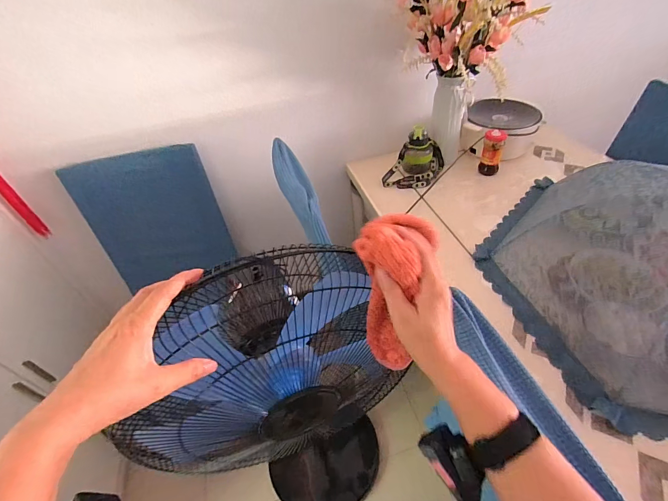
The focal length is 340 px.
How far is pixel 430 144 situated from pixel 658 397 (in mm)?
888

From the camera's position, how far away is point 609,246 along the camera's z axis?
0.647 m

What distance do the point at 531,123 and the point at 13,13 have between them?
4.846 feet

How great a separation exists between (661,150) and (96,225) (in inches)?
76.47

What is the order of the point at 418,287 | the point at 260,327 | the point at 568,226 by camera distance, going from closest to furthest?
1. the point at 418,287
2. the point at 260,327
3. the point at 568,226

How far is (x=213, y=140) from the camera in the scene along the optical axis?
1147mm

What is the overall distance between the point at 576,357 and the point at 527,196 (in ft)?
1.911

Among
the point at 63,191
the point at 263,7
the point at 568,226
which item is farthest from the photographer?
the point at 63,191

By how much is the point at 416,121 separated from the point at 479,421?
3.604 feet

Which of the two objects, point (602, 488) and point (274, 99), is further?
point (274, 99)

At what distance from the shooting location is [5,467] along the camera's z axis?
8.79 inches

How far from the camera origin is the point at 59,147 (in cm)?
100.4

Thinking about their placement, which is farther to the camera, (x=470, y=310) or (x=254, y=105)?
(x=254, y=105)

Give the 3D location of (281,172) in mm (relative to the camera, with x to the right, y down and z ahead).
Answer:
(-132, -198, 871)

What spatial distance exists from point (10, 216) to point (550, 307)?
1.423 metres

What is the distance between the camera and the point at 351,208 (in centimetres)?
137.8

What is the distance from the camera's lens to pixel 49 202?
107.1 centimetres

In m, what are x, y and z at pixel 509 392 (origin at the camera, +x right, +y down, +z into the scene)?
(0.228, 0.184, 0.425)

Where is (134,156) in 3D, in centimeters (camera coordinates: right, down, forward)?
(-57.8, -27.5, 102.3)

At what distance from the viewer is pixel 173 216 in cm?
112.8

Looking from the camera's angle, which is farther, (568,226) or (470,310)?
(568,226)

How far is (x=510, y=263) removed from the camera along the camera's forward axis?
0.799 m

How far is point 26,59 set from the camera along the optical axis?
0.871m
